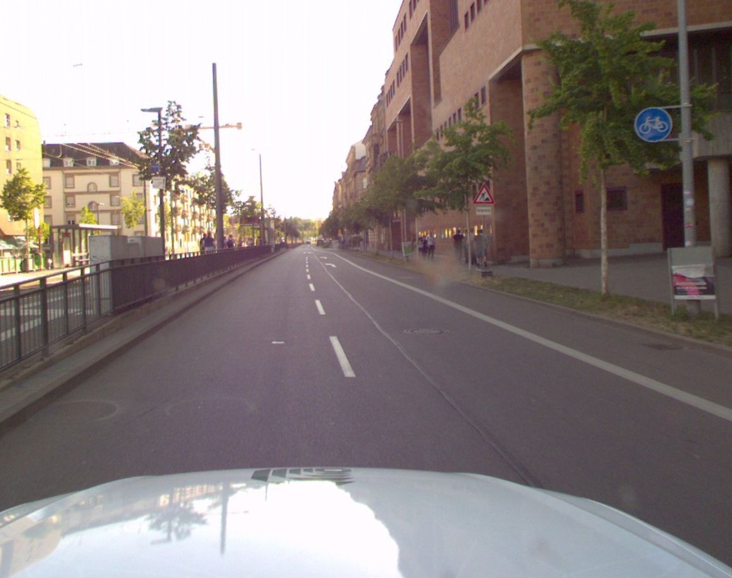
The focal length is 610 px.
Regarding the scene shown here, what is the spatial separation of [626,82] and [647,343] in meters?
7.19

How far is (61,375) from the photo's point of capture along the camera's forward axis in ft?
21.2

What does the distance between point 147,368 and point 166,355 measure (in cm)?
88

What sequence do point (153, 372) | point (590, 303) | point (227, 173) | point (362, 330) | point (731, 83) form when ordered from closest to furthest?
1. point (153, 372)
2. point (362, 330)
3. point (590, 303)
4. point (731, 83)
5. point (227, 173)

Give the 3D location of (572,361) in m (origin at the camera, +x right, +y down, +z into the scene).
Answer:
(2.50, 0.86, 8.09)

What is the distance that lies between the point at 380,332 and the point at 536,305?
17.6 feet

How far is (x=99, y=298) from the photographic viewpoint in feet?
30.0

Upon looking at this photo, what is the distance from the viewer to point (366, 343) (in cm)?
931

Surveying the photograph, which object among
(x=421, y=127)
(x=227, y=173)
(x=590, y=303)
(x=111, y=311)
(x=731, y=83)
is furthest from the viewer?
(x=421, y=127)

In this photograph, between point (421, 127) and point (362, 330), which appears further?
point (421, 127)

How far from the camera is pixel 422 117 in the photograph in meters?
48.8

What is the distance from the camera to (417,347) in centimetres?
895

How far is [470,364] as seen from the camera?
7.90 m

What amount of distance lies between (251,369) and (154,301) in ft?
20.3

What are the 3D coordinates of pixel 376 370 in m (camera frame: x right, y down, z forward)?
(0.07, 0.94, 7.32)

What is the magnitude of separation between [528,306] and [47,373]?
10498mm

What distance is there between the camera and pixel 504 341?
31.5 feet

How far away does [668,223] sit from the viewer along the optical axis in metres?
27.0

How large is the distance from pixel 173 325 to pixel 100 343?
2.64 metres

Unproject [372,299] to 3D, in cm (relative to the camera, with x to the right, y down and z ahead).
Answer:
(7, 24, 1604)

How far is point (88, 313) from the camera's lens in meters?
8.61

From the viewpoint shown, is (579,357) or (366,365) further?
(579,357)

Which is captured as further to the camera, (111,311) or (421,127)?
(421,127)
